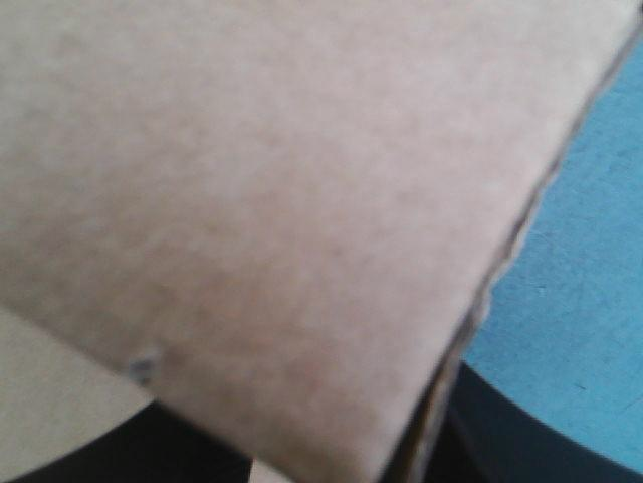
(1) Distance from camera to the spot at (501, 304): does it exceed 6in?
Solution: yes
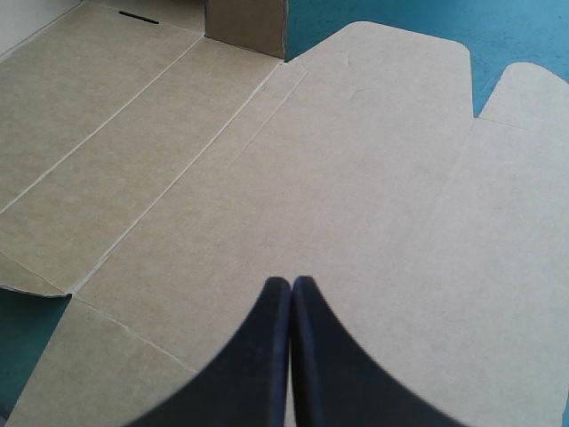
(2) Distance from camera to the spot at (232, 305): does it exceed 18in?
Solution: no
